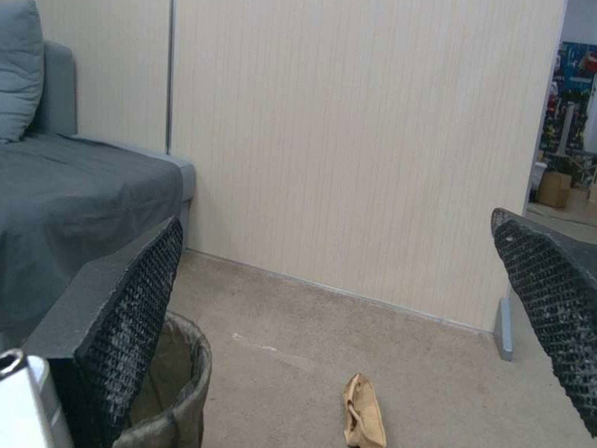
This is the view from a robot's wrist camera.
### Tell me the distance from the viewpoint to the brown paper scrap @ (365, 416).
0.832 metres

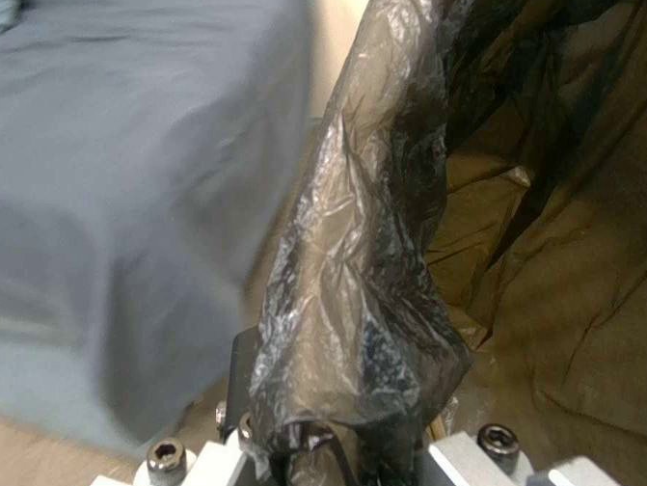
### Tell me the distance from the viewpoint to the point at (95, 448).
0.568 metres

